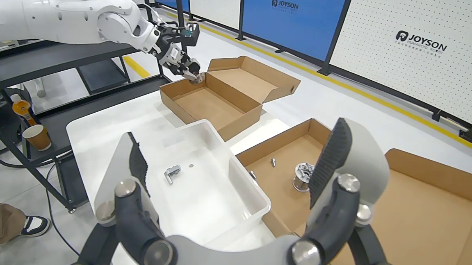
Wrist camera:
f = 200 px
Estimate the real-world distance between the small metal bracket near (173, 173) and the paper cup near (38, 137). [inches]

25.6 in

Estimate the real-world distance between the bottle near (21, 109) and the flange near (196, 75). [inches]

28.3 in

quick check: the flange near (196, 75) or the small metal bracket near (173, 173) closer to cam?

the small metal bracket

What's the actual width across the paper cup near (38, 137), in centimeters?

7.8 cm

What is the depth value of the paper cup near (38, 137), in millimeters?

725 mm

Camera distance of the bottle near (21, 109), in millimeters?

719 mm

